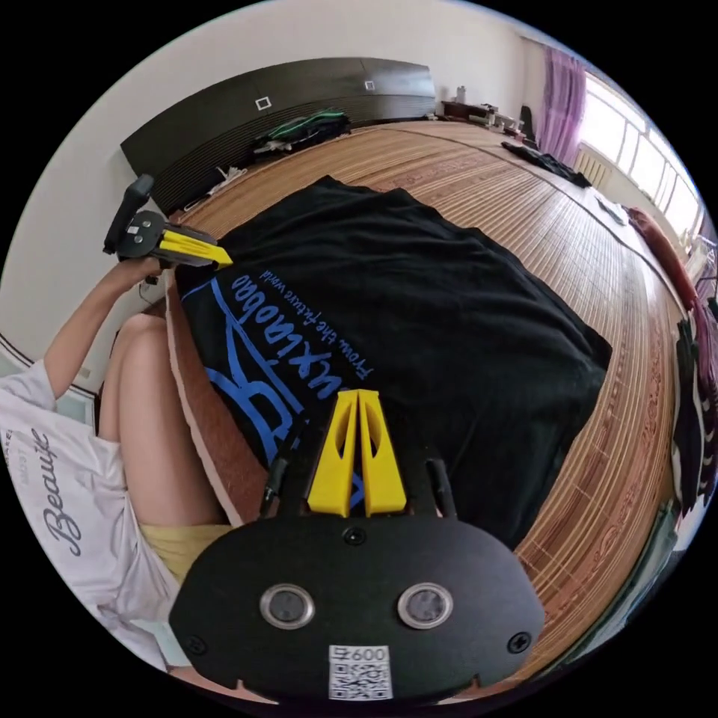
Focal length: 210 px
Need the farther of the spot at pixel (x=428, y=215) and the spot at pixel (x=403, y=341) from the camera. My answer is the spot at pixel (x=428, y=215).
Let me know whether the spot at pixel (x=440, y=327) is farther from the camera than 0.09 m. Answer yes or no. Yes.
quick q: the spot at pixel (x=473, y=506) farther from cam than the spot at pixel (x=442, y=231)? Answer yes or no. No.
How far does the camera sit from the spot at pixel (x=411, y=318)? I'd say 0.175 m.
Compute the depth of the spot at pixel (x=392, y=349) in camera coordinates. 0.166 m from the camera.
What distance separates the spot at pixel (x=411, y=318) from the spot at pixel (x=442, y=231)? Approximately 0.137 m.
